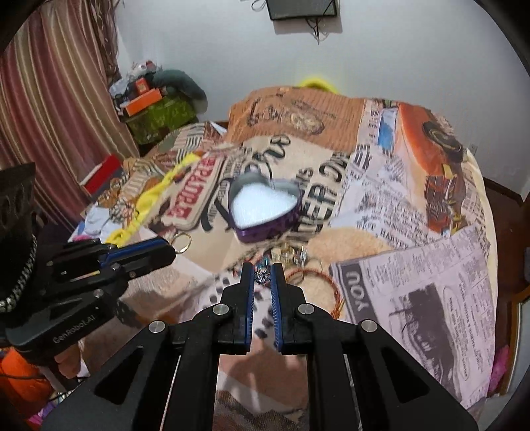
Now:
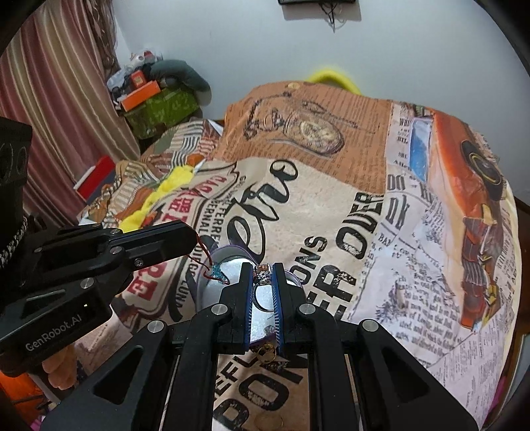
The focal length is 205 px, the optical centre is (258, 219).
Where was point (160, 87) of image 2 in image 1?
[162, 94]
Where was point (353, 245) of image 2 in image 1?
[331, 172]
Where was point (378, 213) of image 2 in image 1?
[347, 158]
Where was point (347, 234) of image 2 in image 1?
[326, 167]
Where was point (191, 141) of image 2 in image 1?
[194, 140]
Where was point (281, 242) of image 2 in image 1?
[282, 173]
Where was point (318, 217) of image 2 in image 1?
[306, 163]
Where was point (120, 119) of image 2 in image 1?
[122, 125]
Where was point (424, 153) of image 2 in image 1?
[390, 133]
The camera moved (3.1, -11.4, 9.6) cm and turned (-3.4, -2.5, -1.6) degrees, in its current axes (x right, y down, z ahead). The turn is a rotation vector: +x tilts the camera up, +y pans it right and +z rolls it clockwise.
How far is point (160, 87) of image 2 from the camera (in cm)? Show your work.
In image 1: (162, 94)
Lens distortion: too large to triangulate
Depth ≈ 107.7 cm
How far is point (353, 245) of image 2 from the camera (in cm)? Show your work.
In image 1: (331, 172)
Lens distortion: too large to triangulate
Depth ≈ 19.9 cm
